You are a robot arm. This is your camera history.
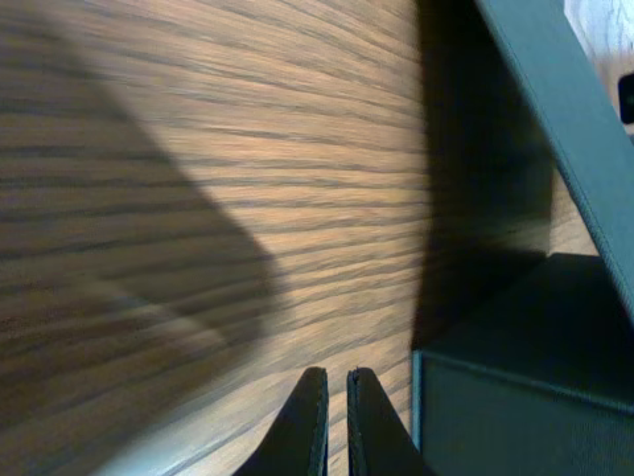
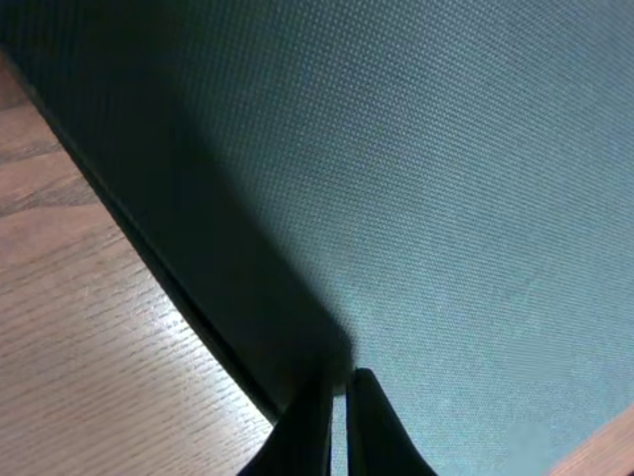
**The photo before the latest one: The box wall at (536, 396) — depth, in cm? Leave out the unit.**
14.1

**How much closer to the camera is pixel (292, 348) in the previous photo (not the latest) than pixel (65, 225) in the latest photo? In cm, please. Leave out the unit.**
2.1

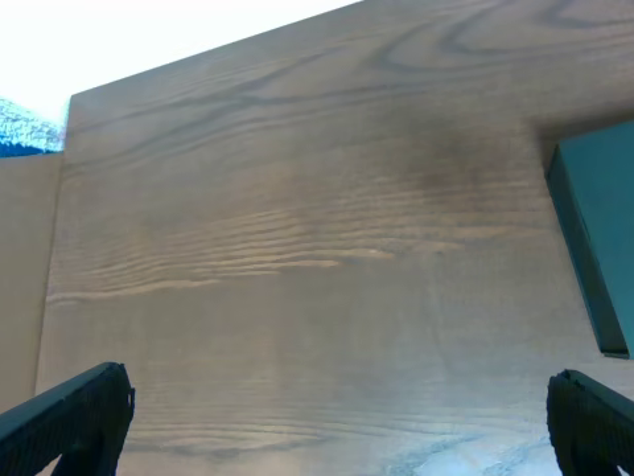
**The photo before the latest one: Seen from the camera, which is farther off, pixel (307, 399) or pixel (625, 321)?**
pixel (625, 321)

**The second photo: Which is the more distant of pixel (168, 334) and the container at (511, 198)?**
pixel (168, 334)

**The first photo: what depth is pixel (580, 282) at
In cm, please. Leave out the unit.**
25.1

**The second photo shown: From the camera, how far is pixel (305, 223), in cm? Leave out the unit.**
9.1

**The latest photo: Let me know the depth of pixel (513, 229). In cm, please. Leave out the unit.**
42.7

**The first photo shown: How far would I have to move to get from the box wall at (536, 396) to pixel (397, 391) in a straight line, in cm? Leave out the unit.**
5.0

